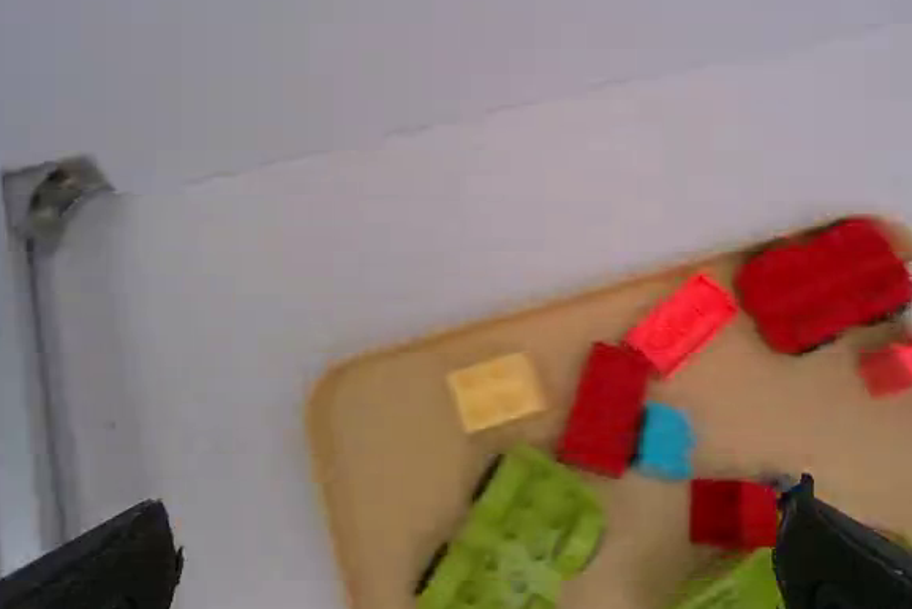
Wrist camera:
Seen in the photo, is the red block at [700, 309] positioned left or right of the pale-yellow studded plastic block at [497, 389]?
right
Is the green car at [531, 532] located at a straight-line distance of at most 15 cm from the gripper's fingertips? (Y/N)
N
When the green car is moved to the pale-yellow studded plastic block at [497, 389], is the motion up or down in the image?
up
To land on the tan tray at [399, 467], should the red block at [700, 309] move up or down on screen?
down
